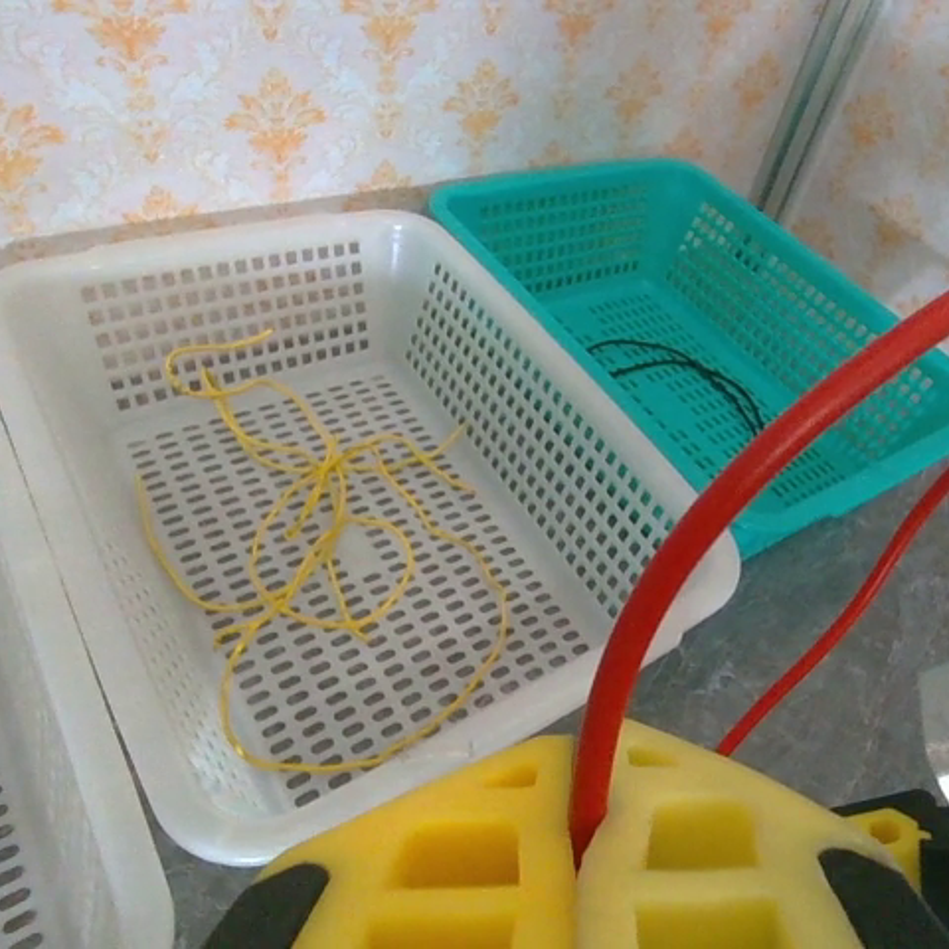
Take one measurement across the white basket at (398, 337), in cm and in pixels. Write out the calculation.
Actual size ≈ 26.2 cm
Edge pixels: (68, 590), (596, 387)
Size in the image = √((596 - 68)² + (590 - 387)²) = 566 px
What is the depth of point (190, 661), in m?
0.37
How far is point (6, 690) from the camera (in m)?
0.35
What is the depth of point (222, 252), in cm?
45.6
